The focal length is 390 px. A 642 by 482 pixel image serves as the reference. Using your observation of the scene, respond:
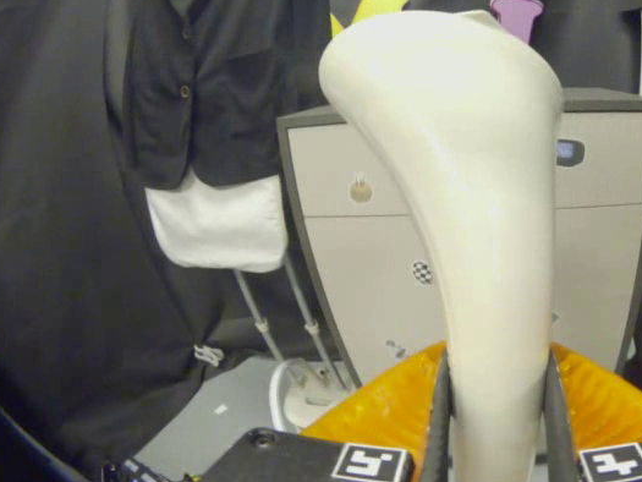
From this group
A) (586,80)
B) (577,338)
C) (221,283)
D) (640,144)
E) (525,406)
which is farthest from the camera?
(221,283)

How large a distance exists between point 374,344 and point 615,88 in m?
0.981

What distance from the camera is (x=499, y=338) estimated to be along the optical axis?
11.0 centimetres

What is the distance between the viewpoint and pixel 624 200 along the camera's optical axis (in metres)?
0.403

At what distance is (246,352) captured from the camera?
1580 mm

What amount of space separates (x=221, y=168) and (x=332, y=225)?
0.219 meters

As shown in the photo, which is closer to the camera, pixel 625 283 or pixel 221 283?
pixel 625 283

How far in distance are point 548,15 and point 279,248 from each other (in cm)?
96.4

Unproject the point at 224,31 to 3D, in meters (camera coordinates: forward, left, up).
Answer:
(0.533, 0.195, 0.349)

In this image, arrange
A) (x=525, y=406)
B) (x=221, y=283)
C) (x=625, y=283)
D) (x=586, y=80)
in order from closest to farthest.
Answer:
(x=525, y=406)
(x=625, y=283)
(x=586, y=80)
(x=221, y=283)

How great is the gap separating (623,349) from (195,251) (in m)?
0.812

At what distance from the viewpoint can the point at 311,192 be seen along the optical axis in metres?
0.558

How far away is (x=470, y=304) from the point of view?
4.55 inches

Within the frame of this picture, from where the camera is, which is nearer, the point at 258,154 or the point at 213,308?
the point at 258,154

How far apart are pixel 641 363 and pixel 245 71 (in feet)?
4.455

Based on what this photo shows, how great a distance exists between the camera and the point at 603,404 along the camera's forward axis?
0.080m

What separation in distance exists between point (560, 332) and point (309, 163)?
48.3 cm

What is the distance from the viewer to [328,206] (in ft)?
1.838

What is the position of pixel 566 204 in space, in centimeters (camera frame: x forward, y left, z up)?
(43.8, -31.6, 5.0)

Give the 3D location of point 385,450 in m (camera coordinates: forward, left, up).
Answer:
(0.077, -0.008, -0.054)

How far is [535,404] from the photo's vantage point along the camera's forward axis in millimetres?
105

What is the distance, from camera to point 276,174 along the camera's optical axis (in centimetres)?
60.6

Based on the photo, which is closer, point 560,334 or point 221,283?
point 560,334
